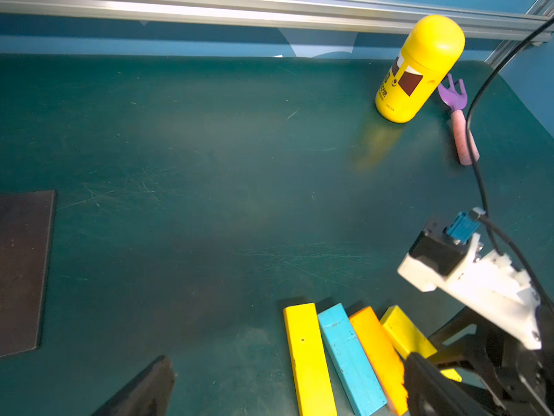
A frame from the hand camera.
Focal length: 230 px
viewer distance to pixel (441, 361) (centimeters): 20
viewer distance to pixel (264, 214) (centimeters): 27
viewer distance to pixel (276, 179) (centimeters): 29
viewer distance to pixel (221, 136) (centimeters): 31
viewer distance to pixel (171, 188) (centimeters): 26
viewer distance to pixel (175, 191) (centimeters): 26
